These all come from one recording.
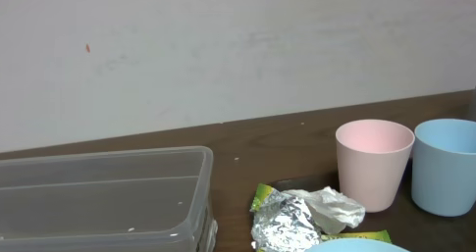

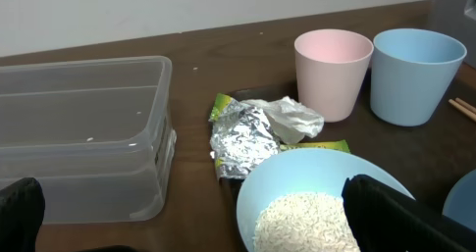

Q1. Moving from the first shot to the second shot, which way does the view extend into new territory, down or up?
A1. Down.

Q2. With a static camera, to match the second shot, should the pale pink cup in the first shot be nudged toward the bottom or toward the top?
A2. Toward the top.

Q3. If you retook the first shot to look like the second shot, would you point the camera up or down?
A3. Down.

